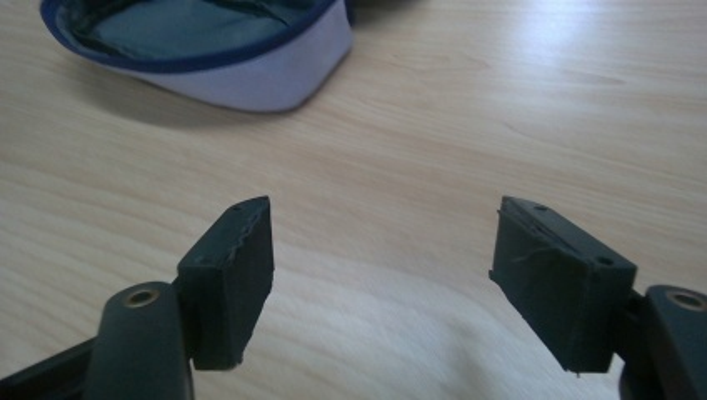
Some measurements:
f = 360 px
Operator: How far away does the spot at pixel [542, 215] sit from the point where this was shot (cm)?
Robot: 9 centimetres
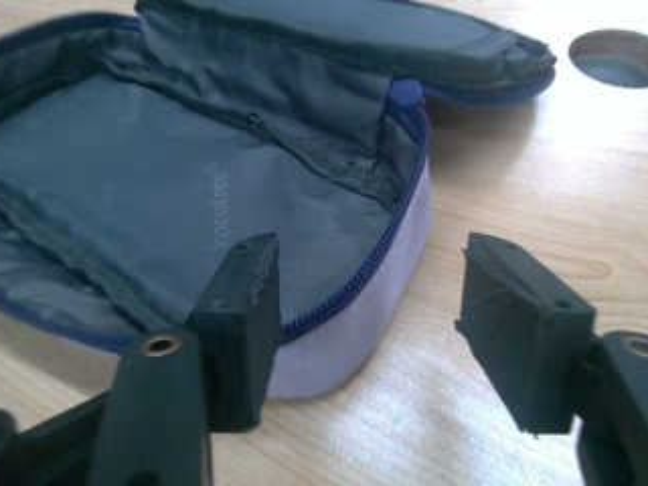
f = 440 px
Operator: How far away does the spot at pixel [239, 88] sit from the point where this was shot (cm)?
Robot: 21 centimetres
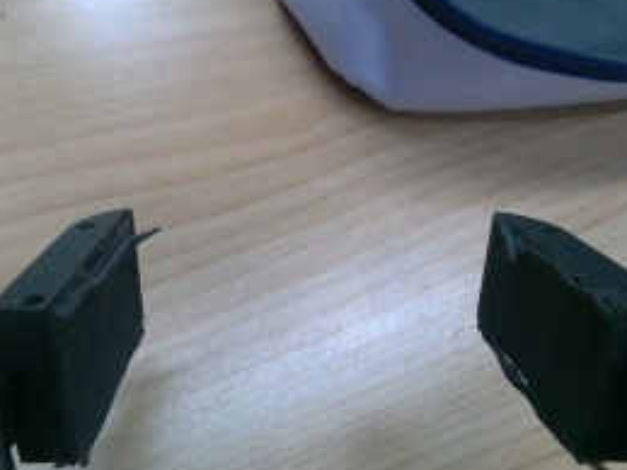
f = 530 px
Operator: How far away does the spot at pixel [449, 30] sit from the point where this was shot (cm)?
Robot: 15 centimetres
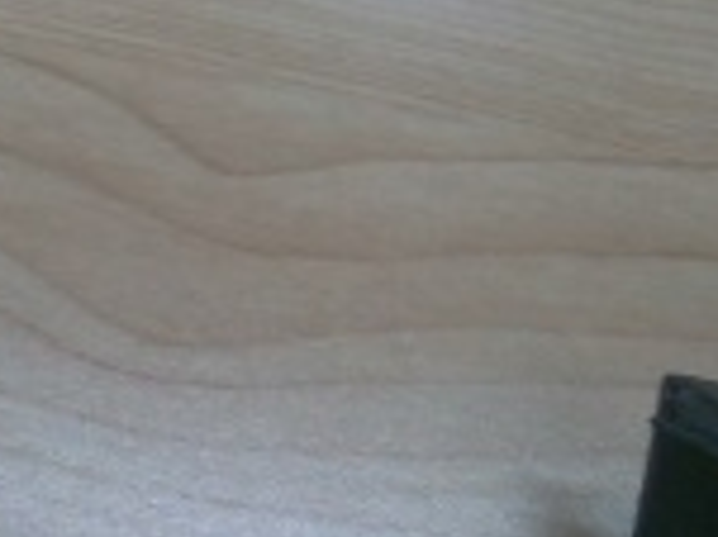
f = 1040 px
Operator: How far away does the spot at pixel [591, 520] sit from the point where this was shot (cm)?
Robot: 11 centimetres
